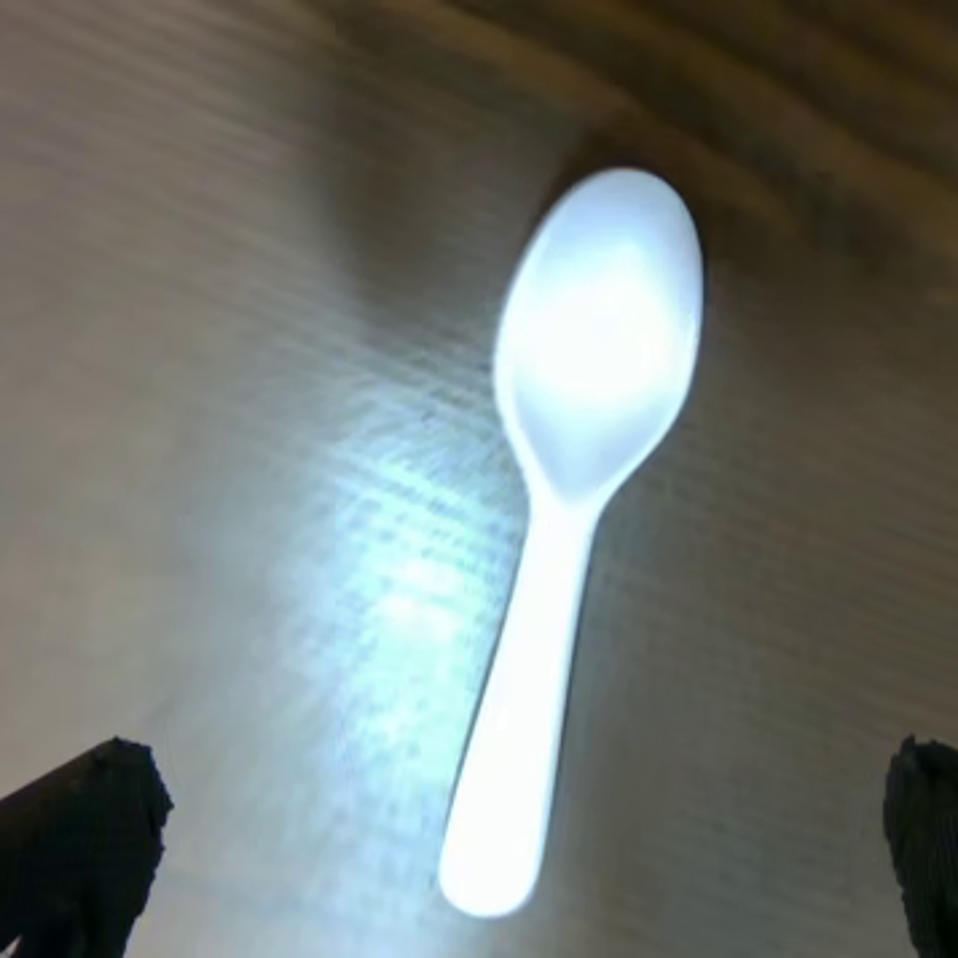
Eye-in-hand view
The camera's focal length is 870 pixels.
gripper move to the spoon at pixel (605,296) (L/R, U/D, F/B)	1.6 centimetres right; 3.7 centimetres up; 7.1 centimetres forward.
